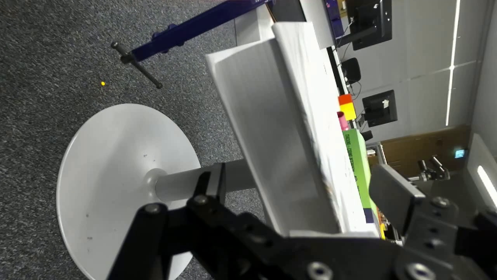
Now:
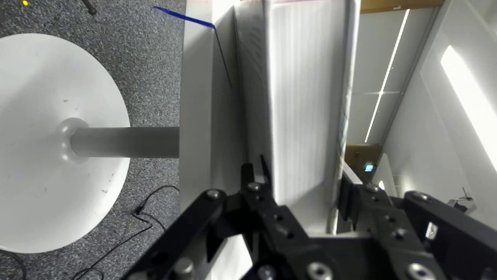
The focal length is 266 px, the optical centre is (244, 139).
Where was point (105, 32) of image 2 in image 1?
[165, 87]
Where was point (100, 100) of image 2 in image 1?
[171, 147]
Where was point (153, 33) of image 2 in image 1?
[203, 75]
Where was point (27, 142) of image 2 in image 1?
[123, 198]
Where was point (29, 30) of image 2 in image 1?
[109, 104]
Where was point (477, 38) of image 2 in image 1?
out of view
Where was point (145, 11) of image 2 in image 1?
[192, 60]
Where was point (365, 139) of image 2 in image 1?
[446, 121]
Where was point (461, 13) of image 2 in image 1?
out of view
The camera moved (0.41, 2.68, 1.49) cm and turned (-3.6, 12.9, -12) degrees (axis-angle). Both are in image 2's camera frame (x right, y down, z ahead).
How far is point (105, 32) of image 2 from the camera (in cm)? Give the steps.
In image 1: (165, 87)
Lens distortion: small
Without the rotation = (165, 87) rotated by (3.6, -12.9, 12) degrees = (109, 40)
Disparity in y = 40 - 32 = 8 px, too small to triangulate
Estimated depth ≈ 111.2 cm
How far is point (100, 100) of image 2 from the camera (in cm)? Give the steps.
In image 1: (171, 147)
Lens distortion: small
Without the rotation = (171, 147) rotated by (3.6, -12.9, 12) degrees = (103, 107)
Disparity in y = 107 - 100 = 7 px, too small to triangulate
Estimated depth ≈ 104.0 cm
